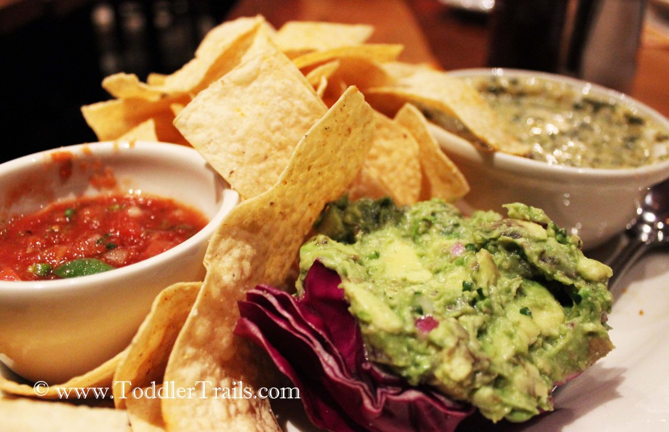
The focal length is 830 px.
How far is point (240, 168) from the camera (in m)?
0.281
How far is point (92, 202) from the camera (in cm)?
29.7
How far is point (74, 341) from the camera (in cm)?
25.1
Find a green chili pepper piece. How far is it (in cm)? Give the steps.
Position in the image: (81, 267)
Endpoints: (53, 270), (112, 266)
Size in the image = √((112 − 53)² + (270 − 266)²) = 59 px
Actual size ≈ 1.8 cm
Distance = focal length × actual size ÷ size in the image = 830 × 1.8 ÷ 59 = 25.3 cm
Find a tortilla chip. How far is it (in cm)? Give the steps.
Position in the image: (444, 105)
Endpoints: (384, 67), (527, 146)
Size in the image = √((527 − 384)² + (146 − 67)²) = 163 px
Actual size ≈ 6.6 cm
Distance = focal length × actual size ÷ size in the image = 830 × 6.6 ÷ 163 = 33.6 cm
